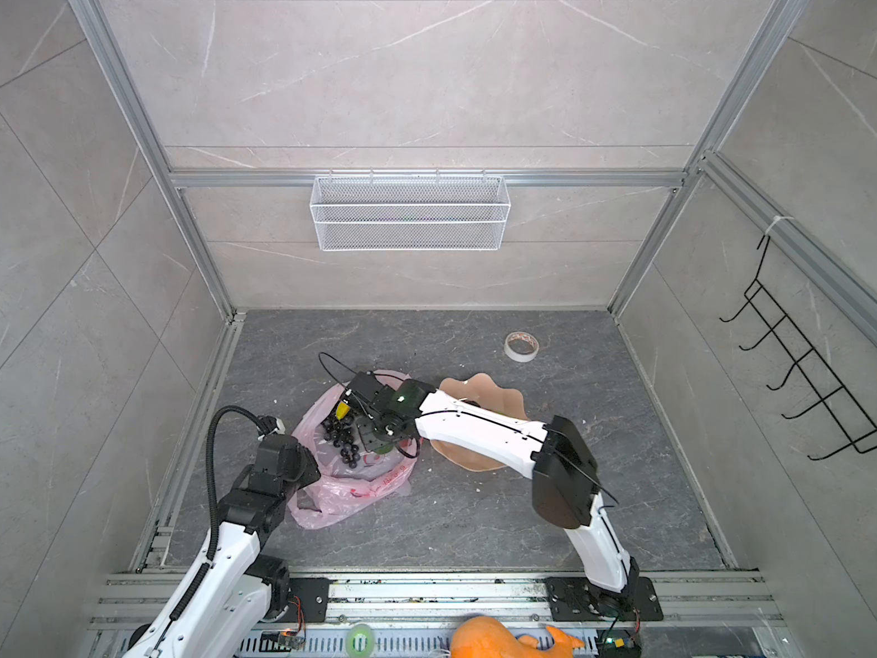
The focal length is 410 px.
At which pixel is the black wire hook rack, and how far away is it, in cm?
(774, 316), 75.1 cm
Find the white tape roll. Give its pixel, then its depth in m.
(509, 354), 1.108 m
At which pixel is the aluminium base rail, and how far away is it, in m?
(122, 603), 0.763 m
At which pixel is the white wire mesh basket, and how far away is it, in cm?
(347, 221), 89.4 cm
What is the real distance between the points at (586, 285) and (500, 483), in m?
0.654
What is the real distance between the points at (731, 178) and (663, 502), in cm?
68.0
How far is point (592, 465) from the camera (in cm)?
55.7
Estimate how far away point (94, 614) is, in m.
0.744
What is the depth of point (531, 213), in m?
1.019
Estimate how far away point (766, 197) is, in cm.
75.9
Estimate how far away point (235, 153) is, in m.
0.897
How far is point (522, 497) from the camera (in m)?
0.880
